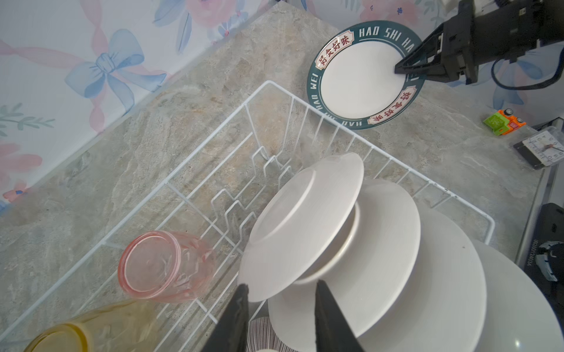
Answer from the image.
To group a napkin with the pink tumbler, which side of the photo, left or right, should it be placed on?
left
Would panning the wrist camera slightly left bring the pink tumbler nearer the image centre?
yes
